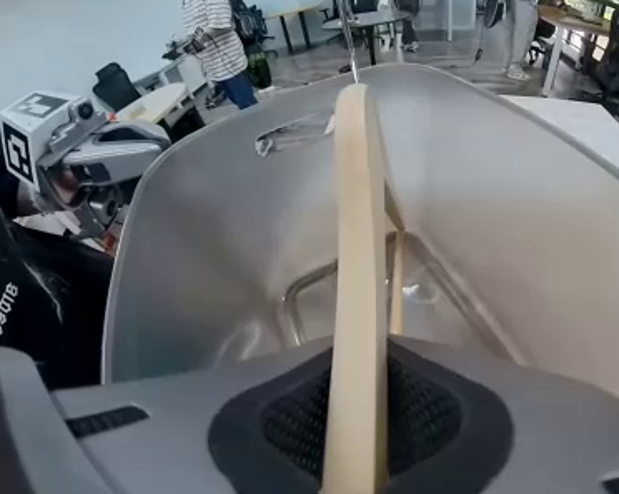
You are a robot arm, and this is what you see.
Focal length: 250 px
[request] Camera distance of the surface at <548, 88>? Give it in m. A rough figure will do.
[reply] 1.5m or so.
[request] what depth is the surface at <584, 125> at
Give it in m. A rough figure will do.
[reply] 0.4m or so.
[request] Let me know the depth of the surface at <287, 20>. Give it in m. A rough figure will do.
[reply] Looks like 4.1m.
